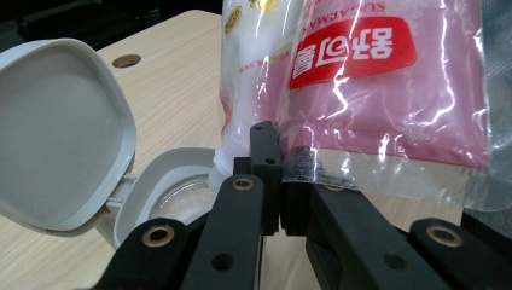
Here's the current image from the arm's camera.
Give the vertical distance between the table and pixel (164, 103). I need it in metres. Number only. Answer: 0.000
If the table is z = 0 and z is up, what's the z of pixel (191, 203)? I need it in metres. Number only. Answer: 0.079
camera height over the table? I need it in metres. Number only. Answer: 0.221
